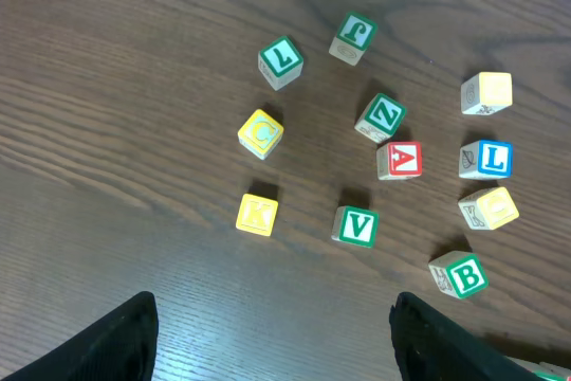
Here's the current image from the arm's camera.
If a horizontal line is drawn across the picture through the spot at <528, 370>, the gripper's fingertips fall above it.
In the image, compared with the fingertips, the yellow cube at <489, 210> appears higher.
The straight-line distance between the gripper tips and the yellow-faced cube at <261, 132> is 21.7 centimetres.
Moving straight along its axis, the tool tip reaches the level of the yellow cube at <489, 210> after 18.9 centimetres.
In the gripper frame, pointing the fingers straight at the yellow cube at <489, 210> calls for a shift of 18.9 centimetres right and 7.3 centimetres down.
